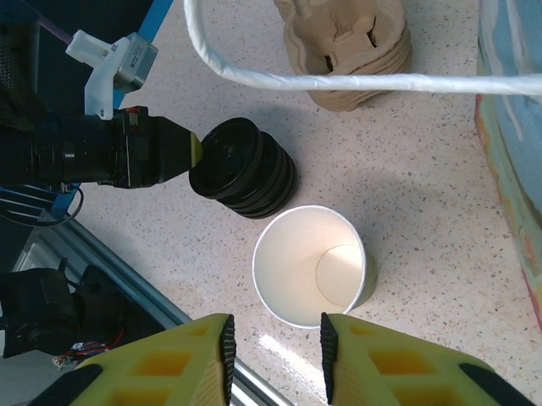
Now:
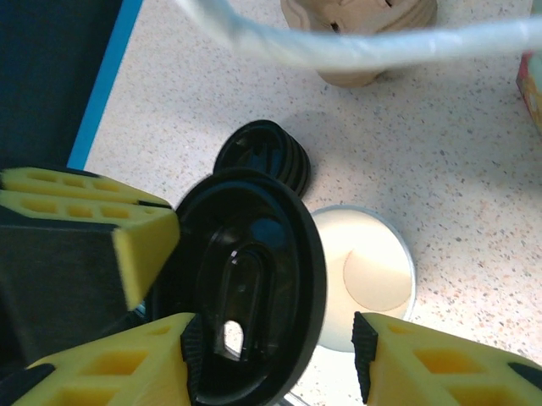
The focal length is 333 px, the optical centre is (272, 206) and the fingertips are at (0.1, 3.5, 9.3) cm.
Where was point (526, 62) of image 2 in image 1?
[478, 104]
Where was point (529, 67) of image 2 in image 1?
[480, 109]
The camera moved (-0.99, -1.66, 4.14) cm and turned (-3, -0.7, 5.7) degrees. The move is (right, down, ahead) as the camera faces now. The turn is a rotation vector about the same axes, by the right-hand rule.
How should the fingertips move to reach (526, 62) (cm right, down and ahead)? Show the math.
Same point in image 1: (478, 104)
Lens distortion: small
Corrected for the turn = (478, 104) rotated by (3, 0.7, -5.7) degrees = (475, 63)
Shift in x = 475 − 526 = -51 px
Pixels from centre = 475 − 272 = 203 px
Depth = (focal length × move right − pixels from centre × move ahead) ÷ shift = (333 × (-0.99) − 203 × 4.14) ÷ (-51) = (-329.67 − 840.42) ÷ (-51) = -1170.09 ÷ (-51) = 22.9 cm
Right of the camera ≈ 17.7 cm
Down from the camera ≈ -10.1 cm
Offset = (right, down, depth) − fingertips = (17.7, -10.1, 22.9) − (0.1, 3.5, 9.3) = (17.6, -13.6, 13.6) cm
Between the fingers? no
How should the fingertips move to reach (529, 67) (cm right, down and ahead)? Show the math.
Same point in image 1: (480, 109)
Lens distortion: small
Corrected for the turn = (480, 109) rotated by (3, 0.7, -5.7) degrees = (478, 68)
Shift in x = 478 − 529 = -51 px
Pixels from centre = 478 − 272 = 206 px
Depth = (focal length × move right − pixels from centre × move ahead) ÷ shift = (333 × (-0.99) − 206 × 4.14) ÷ (-51) = (-329.67 − 852.84) ÷ (-51) = -1182.51 ÷ (-51) = 23.2 cm
Right of the camera ≈ 18.2 cm
Down from the camera ≈ -9.8 cm
Offset = (right, down, depth) − fingertips = (18.2, -9.8, 23.2) − (0.1, 3.5, 9.3) = (18.1, -13.3, 13.9) cm
Between the fingers? no
